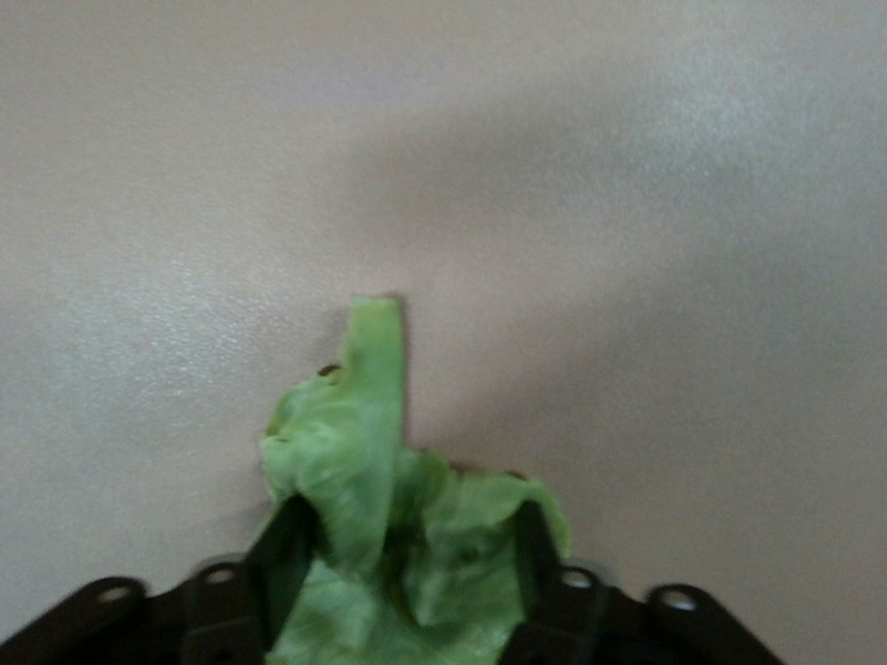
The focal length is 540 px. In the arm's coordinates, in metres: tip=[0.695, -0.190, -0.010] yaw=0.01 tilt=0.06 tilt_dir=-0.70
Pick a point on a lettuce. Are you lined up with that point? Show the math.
Lettuce: at (410, 582)
Spot straight below the gripper: (414, 541)
Offset right in the picture ≈ 0.000 m
Offset up in the picture ≈ 0.001 m
Picture right, in the arm's axes = (cos(yaw), sin(yaw)) = (cos(0.01), sin(0.01)) = (1.000, 0.010)
Picture up, in the arm's axes = (-sin(yaw), cos(yaw)) = (-0.010, 1.000)
Move = offset right * picture right + offset up * picture up = 0.000 * (1.000, 0.010) + 0.001 * (-0.010, 1.000) = (0.000, 0.001) m
Goal = tip + move = (0.695, -0.190) + (0.000, 0.001) = (0.695, -0.189) m
Distance to move = sqrt(0.000^2 + 0.001^2) = 0.001 m
Lined up (within 0.02 m)? 0.001 < 0.02, so yes
